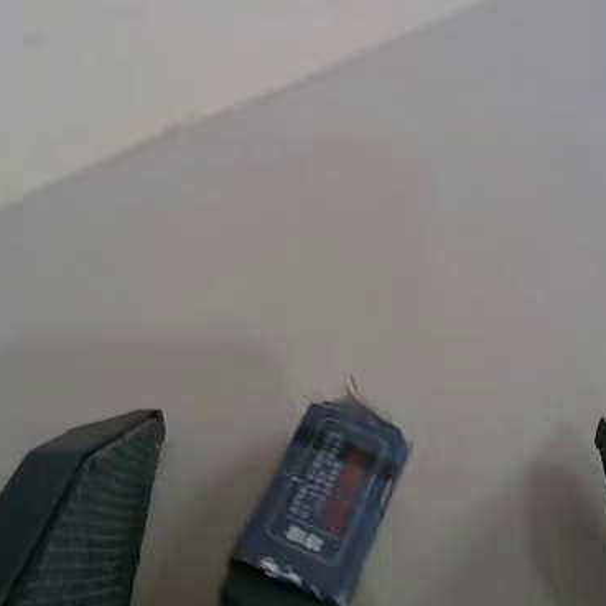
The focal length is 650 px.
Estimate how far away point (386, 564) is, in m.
0.106
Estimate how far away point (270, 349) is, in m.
0.131
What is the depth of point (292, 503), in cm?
9.5
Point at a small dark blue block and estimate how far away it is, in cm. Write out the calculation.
Location: (310, 526)
Opposite edges: (257, 503), (369, 551)
Span in the image = √((369 − 257)² + (551 − 503)²) = 122 px
True span ≈ 1.8 cm
Depth = focal length × true span ÷ span in the image = 650 × 1.8 ÷ 122 = 9.6 cm
